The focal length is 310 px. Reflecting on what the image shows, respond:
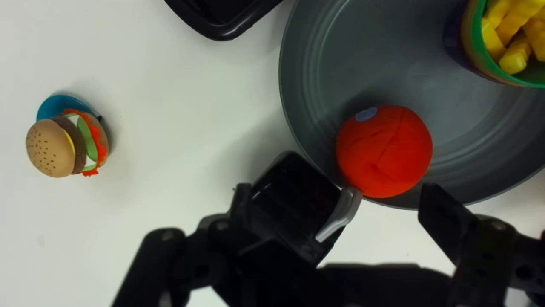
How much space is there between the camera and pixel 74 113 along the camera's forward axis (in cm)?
36.1

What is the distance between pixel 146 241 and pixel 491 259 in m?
0.108

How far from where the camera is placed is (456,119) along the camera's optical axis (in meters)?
0.300

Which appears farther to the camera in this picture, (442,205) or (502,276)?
(442,205)

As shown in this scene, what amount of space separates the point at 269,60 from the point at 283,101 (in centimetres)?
5.4

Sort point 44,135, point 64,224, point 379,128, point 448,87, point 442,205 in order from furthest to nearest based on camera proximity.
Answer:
point 64,224, point 44,135, point 448,87, point 379,128, point 442,205

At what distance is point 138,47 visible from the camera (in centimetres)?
34.9

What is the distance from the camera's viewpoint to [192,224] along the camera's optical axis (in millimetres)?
406

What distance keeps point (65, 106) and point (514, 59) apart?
44.1 centimetres

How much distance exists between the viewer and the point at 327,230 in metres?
0.244

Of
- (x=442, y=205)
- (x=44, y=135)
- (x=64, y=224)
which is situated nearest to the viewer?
(x=442, y=205)

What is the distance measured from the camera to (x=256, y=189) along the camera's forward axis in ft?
0.853

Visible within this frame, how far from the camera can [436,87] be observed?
11.63 inches

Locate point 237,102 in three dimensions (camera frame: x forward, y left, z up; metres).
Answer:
(0.344, 0.040, 0.057)

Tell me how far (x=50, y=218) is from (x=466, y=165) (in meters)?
0.542

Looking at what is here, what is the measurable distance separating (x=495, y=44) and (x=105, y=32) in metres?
0.373

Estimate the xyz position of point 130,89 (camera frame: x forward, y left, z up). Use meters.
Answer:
(0.367, 0.168, 0.076)

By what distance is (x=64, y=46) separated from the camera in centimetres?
36.9

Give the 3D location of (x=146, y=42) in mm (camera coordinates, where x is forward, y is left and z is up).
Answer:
(346, 141, 124)

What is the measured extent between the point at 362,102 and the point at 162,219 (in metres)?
0.291

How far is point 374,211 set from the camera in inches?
13.71

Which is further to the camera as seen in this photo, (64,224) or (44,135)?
(64,224)
